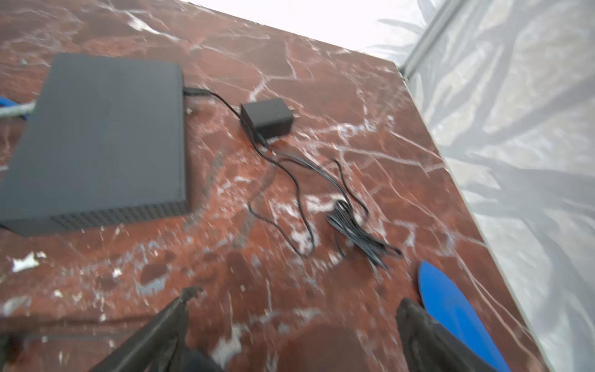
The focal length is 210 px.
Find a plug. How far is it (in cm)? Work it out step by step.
Location: (267, 117)
Edges: (241, 123), (293, 115)
Apparent size = √((293 - 241)² + (123 - 115)²) = 53 px
Physical size ≈ 5.6 cm
Distance = focal length × physical size / apparent size = 210 × 5.6 / 53 = 22.2 cm
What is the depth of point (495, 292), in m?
0.211
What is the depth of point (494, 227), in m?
0.295
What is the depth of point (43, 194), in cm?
13.1
